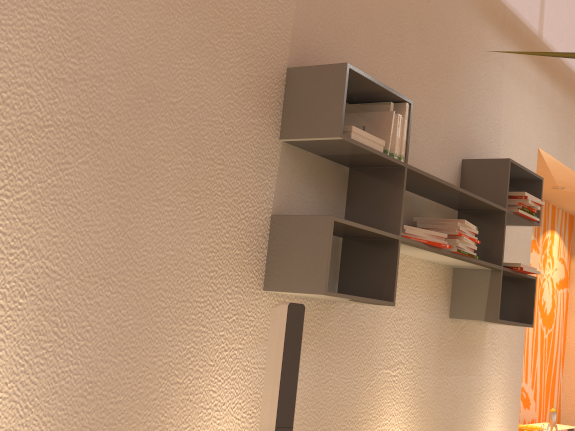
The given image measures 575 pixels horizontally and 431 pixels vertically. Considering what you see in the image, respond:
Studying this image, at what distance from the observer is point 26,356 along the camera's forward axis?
2.26 metres

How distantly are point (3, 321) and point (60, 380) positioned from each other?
0.24 m

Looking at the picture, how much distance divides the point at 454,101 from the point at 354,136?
1.38 metres

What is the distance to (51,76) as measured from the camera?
2.31 metres

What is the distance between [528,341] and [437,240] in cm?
364

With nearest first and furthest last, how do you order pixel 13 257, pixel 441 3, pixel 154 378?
pixel 13 257, pixel 154 378, pixel 441 3

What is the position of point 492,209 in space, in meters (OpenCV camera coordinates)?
(0.97, -0.03, 4.15)

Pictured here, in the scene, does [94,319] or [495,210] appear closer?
[94,319]

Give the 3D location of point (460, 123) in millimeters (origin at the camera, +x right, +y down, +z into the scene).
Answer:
(855, -455, 4331)

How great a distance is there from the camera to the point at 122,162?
2515 millimetres

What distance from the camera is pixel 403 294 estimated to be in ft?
12.7

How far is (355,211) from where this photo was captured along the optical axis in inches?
135

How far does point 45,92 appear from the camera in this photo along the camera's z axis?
90.5 inches

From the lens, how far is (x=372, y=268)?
11.0ft

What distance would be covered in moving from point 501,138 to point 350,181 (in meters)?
1.61

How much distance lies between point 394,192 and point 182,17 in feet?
3.59

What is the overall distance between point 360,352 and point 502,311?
132 cm

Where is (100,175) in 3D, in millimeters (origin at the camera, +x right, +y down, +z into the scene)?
(-504, -108, 2450)

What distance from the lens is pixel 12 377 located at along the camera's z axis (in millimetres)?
2231

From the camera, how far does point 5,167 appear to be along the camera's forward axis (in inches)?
86.9

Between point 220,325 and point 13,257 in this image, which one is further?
point 220,325

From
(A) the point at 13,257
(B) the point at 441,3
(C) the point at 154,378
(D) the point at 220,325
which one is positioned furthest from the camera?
(B) the point at 441,3
